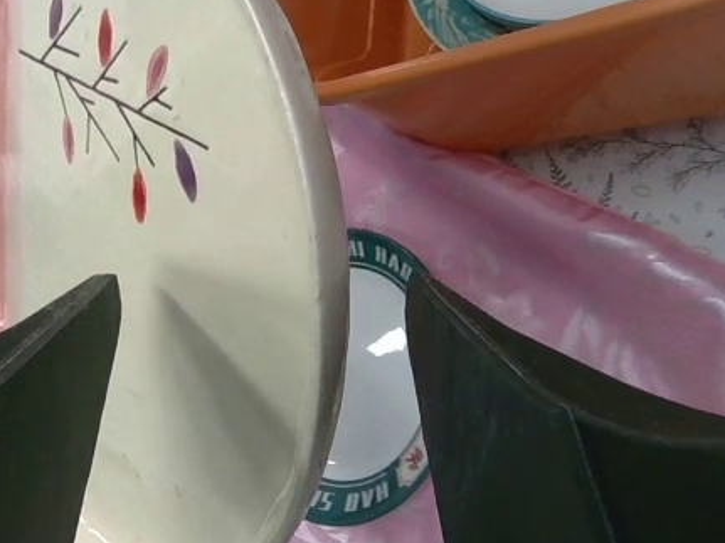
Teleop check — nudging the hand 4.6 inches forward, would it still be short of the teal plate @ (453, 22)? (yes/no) yes
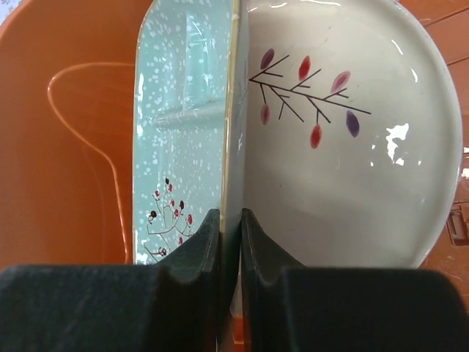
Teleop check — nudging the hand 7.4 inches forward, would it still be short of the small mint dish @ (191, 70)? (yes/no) no
